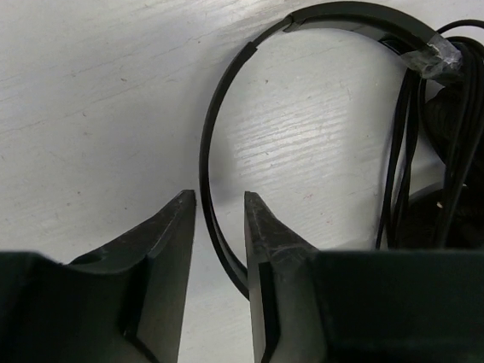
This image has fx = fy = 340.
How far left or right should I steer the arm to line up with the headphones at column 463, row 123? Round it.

10 centimeters right.

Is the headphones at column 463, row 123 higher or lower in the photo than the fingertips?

Higher.

